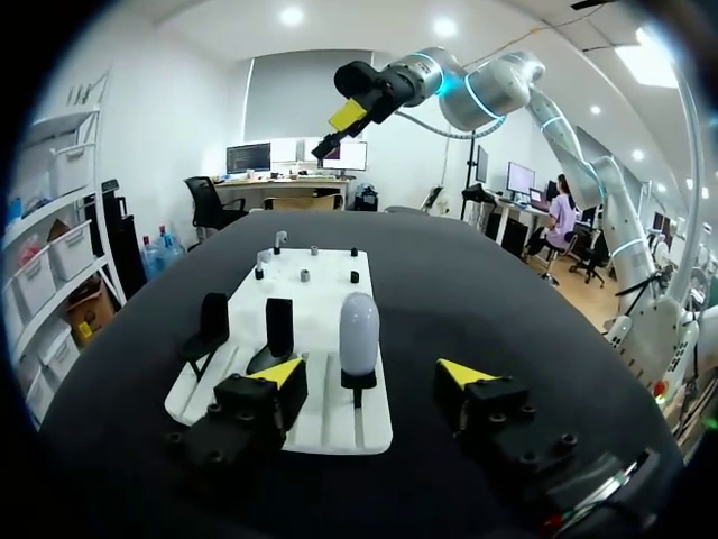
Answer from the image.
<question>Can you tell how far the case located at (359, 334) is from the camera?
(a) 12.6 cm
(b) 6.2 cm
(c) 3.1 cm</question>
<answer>a</answer>
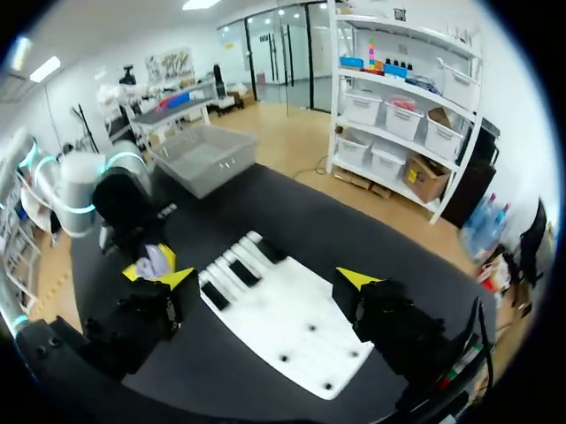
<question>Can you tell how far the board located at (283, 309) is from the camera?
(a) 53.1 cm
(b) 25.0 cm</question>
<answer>b</answer>
